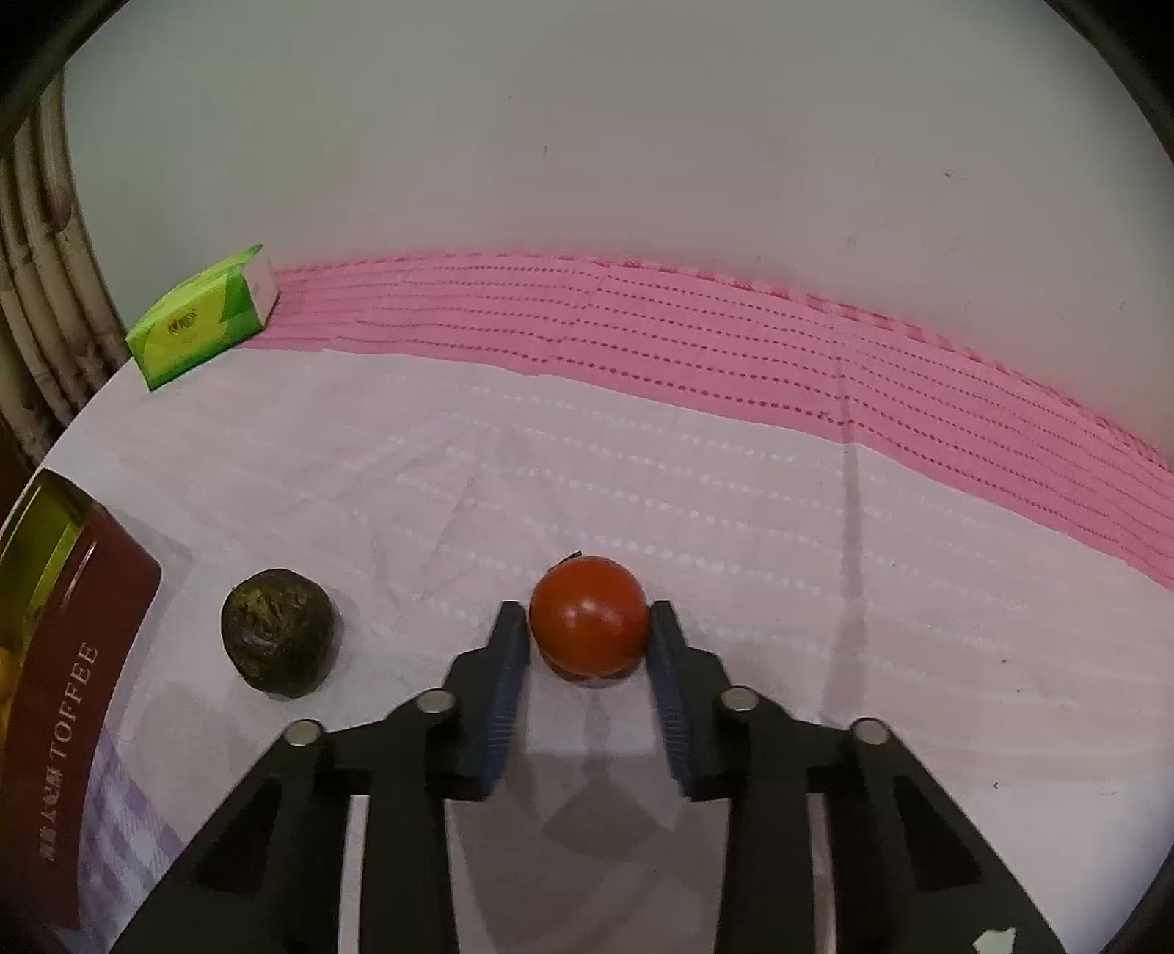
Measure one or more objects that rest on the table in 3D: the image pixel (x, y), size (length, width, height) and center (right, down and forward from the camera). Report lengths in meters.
- dark green round fruit: [277, 625]; [0.038, 0.032, 0.026]; [-0.092, 0.047, 0.109] m

